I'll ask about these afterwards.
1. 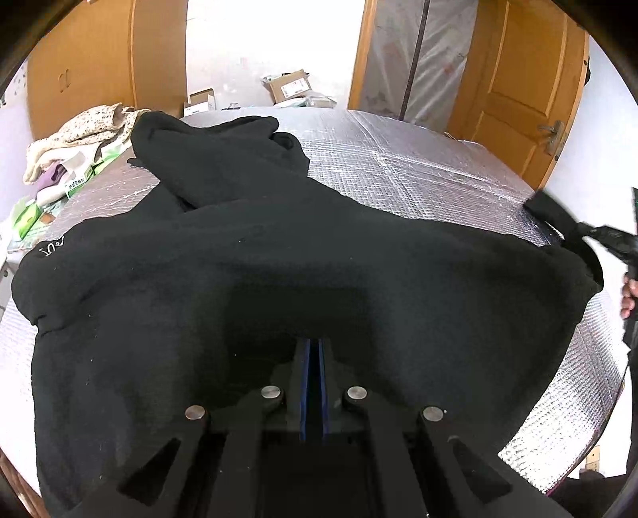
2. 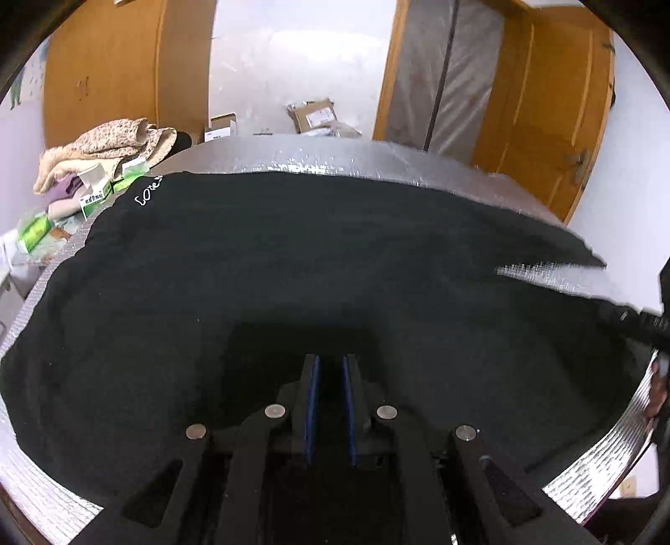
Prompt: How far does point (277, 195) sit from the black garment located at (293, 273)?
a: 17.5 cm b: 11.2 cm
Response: b

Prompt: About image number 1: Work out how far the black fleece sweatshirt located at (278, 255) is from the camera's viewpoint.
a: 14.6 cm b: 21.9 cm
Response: a

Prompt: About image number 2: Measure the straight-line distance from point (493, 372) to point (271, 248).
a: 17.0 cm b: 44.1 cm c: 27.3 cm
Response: a

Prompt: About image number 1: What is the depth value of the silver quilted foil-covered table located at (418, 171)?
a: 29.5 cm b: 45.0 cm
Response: a

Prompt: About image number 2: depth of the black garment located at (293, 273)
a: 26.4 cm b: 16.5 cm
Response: b

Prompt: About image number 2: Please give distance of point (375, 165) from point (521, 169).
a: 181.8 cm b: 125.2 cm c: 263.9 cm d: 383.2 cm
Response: b

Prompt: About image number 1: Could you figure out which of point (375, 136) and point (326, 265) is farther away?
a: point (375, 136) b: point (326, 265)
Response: a

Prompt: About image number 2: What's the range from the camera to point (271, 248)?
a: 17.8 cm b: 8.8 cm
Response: a

